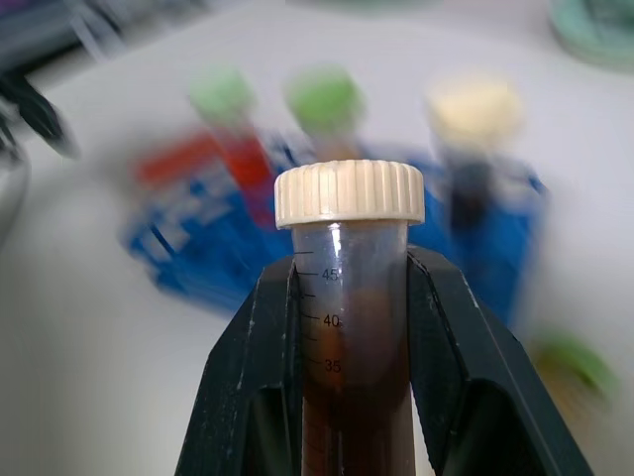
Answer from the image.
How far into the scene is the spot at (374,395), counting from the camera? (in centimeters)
Its depth is about 8.0 cm.
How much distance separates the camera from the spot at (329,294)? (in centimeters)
The camera is 8.0 cm from the spot at (329,294).
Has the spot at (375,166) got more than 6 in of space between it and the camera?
No
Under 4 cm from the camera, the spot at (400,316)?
No
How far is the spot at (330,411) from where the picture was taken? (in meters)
I'd estimate 0.081 m.
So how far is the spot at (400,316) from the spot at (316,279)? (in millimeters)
My estimate is 20 mm.
